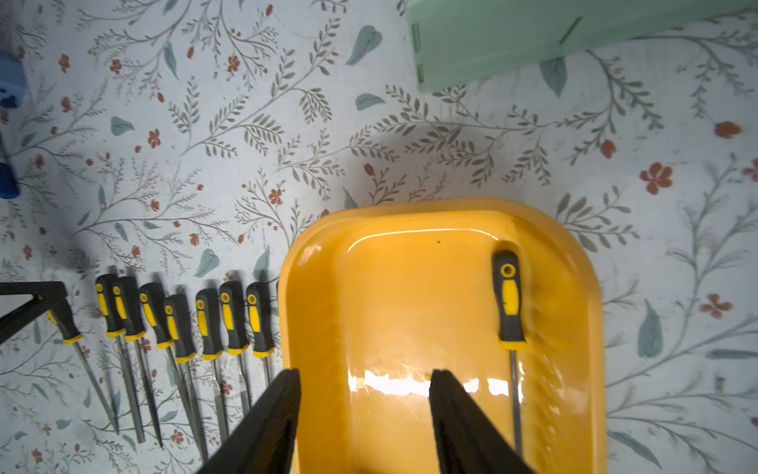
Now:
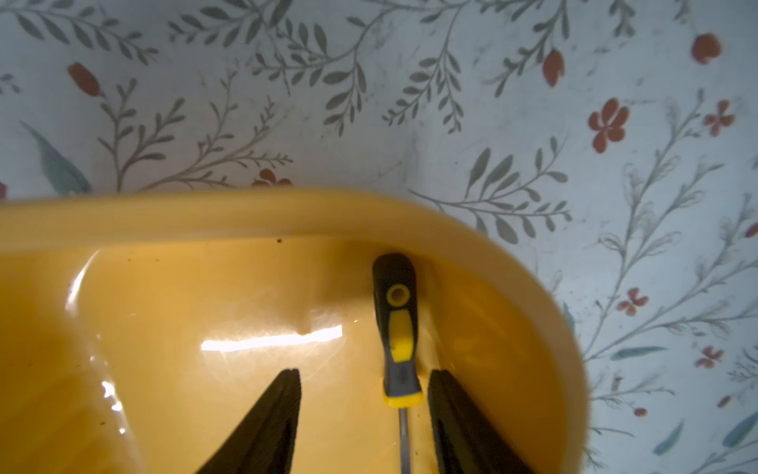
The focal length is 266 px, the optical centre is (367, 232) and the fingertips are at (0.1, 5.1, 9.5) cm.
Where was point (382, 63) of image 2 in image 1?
[502, 154]
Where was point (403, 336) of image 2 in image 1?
[512, 297]
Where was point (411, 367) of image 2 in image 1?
[518, 322]
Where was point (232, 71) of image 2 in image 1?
[429, 162]
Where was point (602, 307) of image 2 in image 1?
[684, 307]
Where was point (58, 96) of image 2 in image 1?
[357, 176]
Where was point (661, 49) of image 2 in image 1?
[688, 133]
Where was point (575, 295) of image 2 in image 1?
[654, 294]
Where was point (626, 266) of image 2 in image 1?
[699, 275]
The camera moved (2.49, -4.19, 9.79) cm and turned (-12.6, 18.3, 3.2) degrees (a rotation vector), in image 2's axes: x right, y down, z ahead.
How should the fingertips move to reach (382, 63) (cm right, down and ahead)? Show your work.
Match in image 1: (502, 154)
Lens distortion: small
With the camera's turn undone = (502, 154) rotated by (12.6, -18.3, -3.2) degrees = (408, 91)
Disparity in y = 91 - 63 = 28 px
Pixels from centre = 91 - 232 = -141 px
Depth = (focal length * move down - pixels from centre * move ahead) / disparity = (266 * (-4.19) - (-141) * 9.79) / 28 = (-1114.54 - (-1380.39)) / 28 = 265.85 / 28 = 9.5 cm
Right of the camera ≈ 0.5 cm
Down from the camera ≈ -5.6 cm
Offset = (right, down, depth) - fingertips = (0.5, -5.6, 9.5) - (0.1, 5.1, 9.5) = (0.4, -10.7, 0.0) cm
Between the fingers? no
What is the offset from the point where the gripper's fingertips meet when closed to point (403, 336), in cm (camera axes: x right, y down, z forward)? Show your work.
Match in image 1: (512, 297)
Lens distortion: small
With the camera's turn undone = (512, 297) rotated by (12.6, -18.3, -3.2) degrees = (414, 228)
Disparity in y = 228 - 336 = -108 px
Pixels from centre = 228 - 232 = -4 px
Depth = (focal length * move down - pixels from centre * move ahead) / disparity = (266 * (-4.19) - (-4) * 9.79) / (-108) = (-1114.54 - (-39.16)) / (-108) = -1075.38 / (-108) = 10.0 cm
Right of the camera ≈ 1.4 cm
Down from the camera ≈ 3.6 cm
Offset = (right, down, depth) - fingertips = (1.4, 3.6, 10.0) - (0.1, 5.1, 9.5) = (1.3, -1.5, 0.5) cm
Between the fingers? maybe
